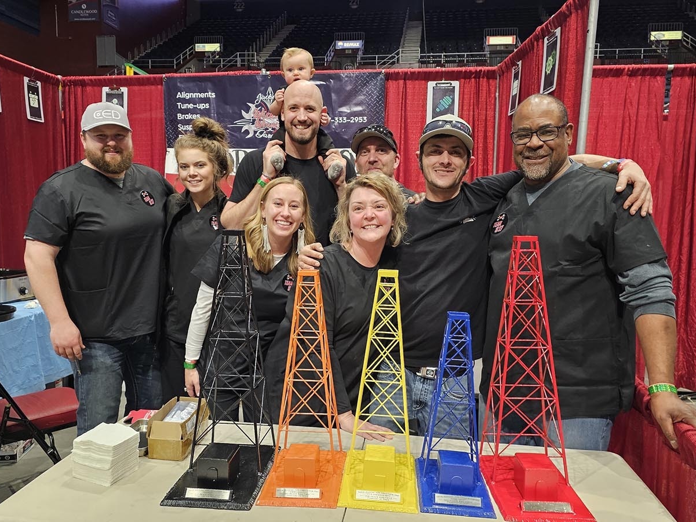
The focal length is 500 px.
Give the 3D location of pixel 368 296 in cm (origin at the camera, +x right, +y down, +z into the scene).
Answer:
(7, 12, 167)

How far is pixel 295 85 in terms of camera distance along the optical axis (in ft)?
6.71

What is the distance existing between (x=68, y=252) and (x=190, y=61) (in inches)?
464

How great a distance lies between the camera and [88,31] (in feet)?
27.8

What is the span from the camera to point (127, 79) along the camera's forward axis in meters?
4.89

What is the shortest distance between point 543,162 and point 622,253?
1.22 ft

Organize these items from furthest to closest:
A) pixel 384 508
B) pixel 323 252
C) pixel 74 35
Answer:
1. pixel 74 35
2. pixel 323 252
3. pixel 384 508

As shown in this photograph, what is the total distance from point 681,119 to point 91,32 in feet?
28.8

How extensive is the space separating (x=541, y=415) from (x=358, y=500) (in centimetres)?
69

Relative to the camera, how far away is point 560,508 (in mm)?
1162

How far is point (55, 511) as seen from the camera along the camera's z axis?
44.1 inches

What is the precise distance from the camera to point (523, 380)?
171 cm

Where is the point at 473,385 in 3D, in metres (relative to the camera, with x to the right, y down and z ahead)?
(0.30, 0.29, 1.20)

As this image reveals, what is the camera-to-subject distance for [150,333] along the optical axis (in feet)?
7.06

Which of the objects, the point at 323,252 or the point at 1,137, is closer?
the point at 323,252

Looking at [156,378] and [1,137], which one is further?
[1,137]

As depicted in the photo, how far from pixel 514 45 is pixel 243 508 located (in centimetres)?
1108

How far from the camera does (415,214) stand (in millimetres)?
1856

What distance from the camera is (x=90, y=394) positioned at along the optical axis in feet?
6.72

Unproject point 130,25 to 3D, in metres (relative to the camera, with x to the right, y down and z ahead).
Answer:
(-5.09, -5.51, 11.46)

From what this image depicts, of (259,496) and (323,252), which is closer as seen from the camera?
(259,496)

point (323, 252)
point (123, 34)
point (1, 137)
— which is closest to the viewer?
point (323, 252)

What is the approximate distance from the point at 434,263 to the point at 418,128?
3275 mm
